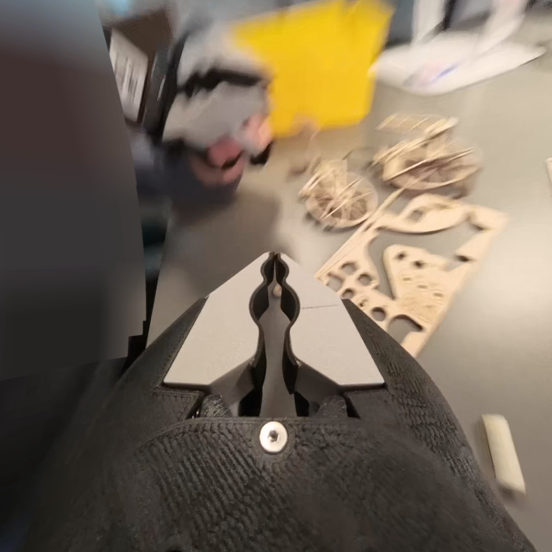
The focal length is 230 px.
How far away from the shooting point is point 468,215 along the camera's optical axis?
0.677 ft

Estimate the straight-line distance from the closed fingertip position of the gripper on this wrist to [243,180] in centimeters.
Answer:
19.5

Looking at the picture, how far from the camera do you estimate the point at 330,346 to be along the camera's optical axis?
0.075 m

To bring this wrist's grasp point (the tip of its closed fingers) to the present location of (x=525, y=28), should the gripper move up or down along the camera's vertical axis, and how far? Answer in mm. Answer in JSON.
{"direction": "up", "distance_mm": 443}

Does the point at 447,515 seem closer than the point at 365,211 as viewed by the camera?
Yes

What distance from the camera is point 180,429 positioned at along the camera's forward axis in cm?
5.1

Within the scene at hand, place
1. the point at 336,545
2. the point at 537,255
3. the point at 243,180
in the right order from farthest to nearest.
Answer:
the point at 243,180, the point at 537,255, the point at 336,545

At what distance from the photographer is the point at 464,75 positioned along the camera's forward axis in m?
0.357

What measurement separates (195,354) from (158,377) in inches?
0.46

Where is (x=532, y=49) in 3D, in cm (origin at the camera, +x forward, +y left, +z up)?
(36.9, -40.9, 36.1)

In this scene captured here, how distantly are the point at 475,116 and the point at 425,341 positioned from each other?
323mm

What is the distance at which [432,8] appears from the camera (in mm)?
412

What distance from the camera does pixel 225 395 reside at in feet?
0.220

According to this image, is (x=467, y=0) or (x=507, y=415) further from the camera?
(x=467, y=0)

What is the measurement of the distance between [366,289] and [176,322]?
14.3 centimetres

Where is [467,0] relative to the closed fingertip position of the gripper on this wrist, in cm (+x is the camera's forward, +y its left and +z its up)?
(47.2, -51.7, 73.0)

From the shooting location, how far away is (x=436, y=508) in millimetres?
41

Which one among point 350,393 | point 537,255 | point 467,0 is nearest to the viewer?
point 350,393

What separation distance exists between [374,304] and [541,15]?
29.41 inches

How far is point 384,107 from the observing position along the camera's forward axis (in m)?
0.350

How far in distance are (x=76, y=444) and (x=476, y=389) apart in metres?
0.290

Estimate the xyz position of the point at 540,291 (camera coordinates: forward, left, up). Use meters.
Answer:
(0.158, -0.181, -0.011)

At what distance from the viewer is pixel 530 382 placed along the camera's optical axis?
0.131m

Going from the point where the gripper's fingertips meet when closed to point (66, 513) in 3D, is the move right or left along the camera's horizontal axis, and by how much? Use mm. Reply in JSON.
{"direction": "left", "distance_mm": 38}

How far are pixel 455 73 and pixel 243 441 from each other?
556 mm

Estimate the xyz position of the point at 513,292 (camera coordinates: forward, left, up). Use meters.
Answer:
(0.161, -0.165, -0.012)

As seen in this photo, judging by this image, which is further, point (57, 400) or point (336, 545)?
point (57, 400)
